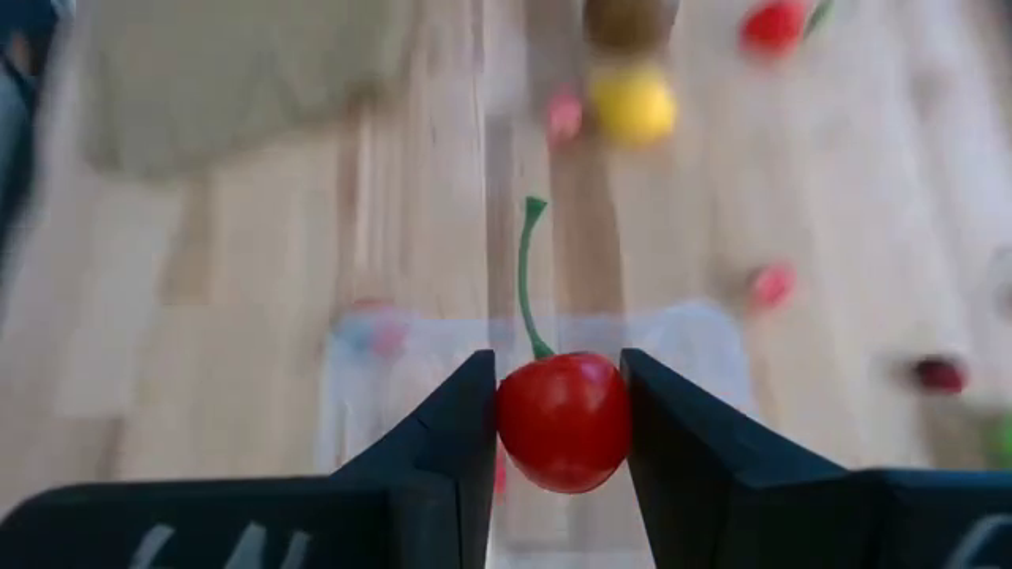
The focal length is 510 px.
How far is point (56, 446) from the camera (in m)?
0.298
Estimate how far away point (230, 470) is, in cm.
29.7
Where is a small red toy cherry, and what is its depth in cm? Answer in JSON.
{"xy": [940, 372], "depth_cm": 31.6}
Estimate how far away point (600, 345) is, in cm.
32.1
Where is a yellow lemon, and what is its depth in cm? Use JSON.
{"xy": [630, 92], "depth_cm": 32.7}
